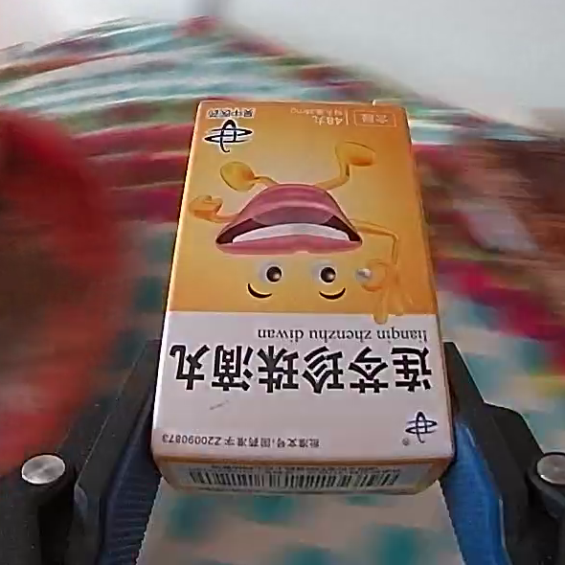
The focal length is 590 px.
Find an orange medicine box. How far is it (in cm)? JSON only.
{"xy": [302, 349], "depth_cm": 9.9}
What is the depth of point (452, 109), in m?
0.411
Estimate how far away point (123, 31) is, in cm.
51.3
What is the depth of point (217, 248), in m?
0.112
